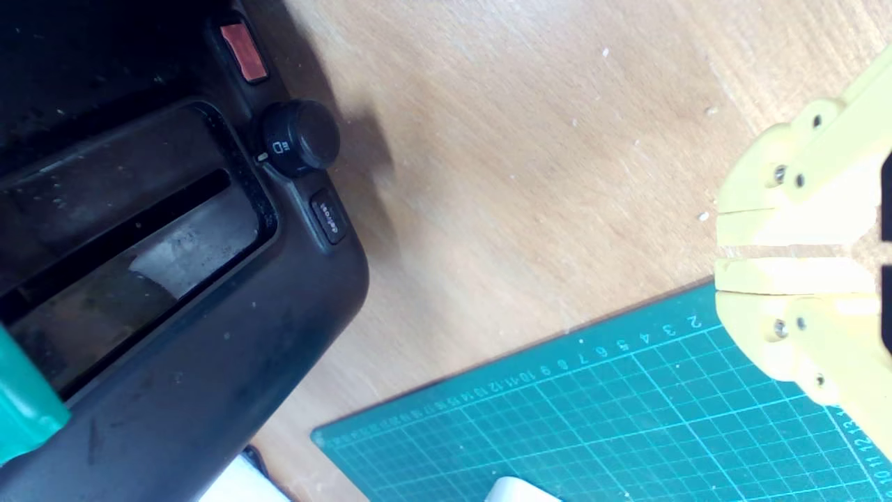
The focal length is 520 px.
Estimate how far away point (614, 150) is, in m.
0.257
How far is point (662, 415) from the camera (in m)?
0.329
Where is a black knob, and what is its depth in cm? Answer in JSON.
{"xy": [300, 138], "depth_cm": 25.0}
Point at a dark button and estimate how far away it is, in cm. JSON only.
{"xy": [329, 216], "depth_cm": 29.1}
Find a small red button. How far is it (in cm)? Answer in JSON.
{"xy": [243, 50], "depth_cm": 25.4}
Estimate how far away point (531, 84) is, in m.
0.258
